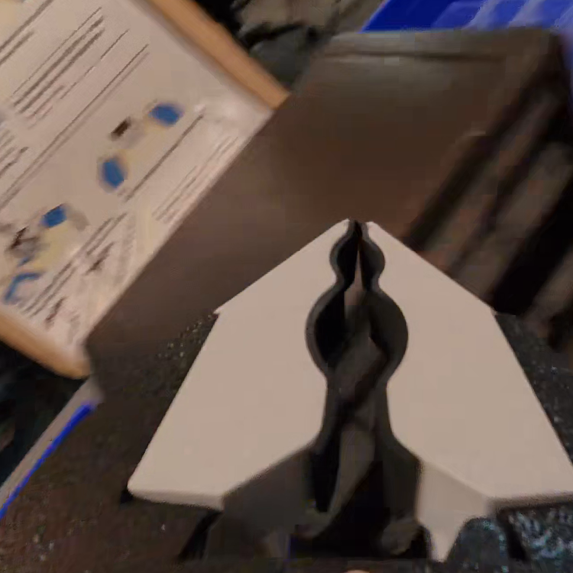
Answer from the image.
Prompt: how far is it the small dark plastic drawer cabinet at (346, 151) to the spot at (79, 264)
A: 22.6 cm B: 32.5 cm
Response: B

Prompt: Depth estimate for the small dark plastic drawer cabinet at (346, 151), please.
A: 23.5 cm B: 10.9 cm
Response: A

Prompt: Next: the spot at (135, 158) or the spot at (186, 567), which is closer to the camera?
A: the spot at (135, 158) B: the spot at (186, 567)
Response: B

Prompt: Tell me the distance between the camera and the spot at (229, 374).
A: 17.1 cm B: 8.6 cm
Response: B

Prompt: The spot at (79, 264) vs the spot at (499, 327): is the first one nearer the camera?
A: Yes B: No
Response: B

